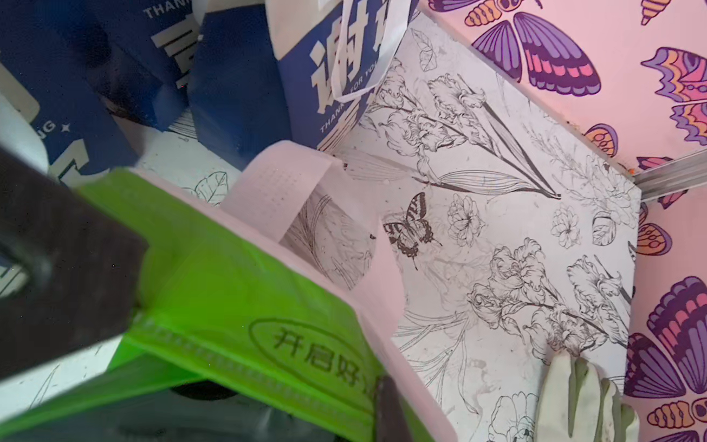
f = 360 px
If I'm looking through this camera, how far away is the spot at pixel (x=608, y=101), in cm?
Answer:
Estimated at 54.0 centimetres.
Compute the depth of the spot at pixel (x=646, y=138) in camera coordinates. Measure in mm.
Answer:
Around 562 millimetres.
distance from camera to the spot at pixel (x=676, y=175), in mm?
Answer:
Close to 569 millimetres.
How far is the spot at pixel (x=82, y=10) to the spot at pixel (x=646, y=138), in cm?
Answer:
Best guess: 72.8 centimetres.
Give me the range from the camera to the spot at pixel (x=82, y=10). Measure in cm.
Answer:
23.8 centimetres from the camera.
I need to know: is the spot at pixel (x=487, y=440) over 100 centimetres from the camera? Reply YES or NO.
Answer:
NO.
